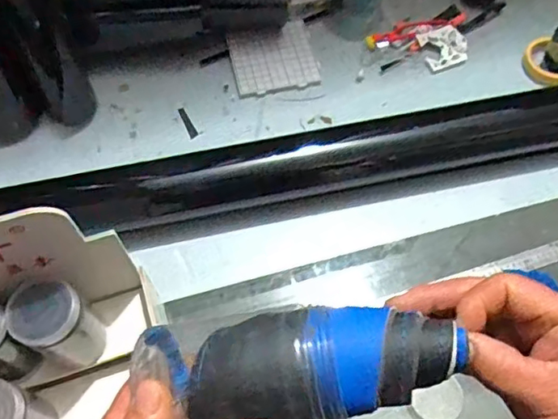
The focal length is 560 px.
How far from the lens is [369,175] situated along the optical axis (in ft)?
3.33

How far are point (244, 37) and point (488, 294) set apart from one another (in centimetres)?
79.5

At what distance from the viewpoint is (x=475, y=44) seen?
103.2 cm

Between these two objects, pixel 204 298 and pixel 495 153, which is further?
pixel 495 153

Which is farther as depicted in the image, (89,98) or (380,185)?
(380,185)

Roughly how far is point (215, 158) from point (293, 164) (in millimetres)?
133

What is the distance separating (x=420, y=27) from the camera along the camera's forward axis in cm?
103.4

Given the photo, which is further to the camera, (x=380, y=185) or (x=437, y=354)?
(x=380, y=185)

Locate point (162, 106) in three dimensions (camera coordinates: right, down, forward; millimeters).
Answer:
(-200, -177, 966)

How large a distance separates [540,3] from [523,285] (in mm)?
939

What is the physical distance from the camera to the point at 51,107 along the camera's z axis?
90.8 cm

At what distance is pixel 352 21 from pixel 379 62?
9.7 centimetres

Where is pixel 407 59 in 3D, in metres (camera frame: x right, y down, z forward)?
(0.231, -0.269, 1.011)

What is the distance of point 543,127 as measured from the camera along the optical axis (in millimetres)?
1031

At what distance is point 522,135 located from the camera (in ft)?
3.40

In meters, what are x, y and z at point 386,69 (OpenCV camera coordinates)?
(0.191, -0.249, 1.007)

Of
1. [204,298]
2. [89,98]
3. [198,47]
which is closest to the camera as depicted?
[204,298]

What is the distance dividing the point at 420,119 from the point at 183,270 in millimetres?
507

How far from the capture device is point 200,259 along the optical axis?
83.7 cm

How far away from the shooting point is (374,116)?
3.214 ft

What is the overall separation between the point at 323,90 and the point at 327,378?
743 mm

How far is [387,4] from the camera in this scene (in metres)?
1.11

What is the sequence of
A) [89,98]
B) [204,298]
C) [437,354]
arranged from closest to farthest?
1. [437,354]
2. [204,298]
3. [89,98]
